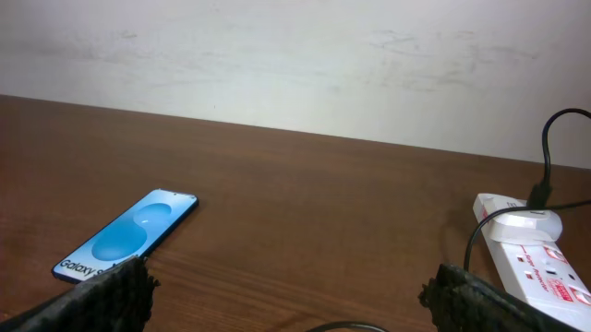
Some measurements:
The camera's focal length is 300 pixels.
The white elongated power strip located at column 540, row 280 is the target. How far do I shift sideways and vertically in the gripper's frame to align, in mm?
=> Right by 230 mm, down by 142 mm.
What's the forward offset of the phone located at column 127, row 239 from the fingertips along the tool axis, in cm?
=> 19.7 cm.
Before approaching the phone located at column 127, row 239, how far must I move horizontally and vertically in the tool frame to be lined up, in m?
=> Left by 0.187 m, down by 0.144 m.
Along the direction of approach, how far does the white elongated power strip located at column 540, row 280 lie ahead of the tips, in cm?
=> 13.7 cm.
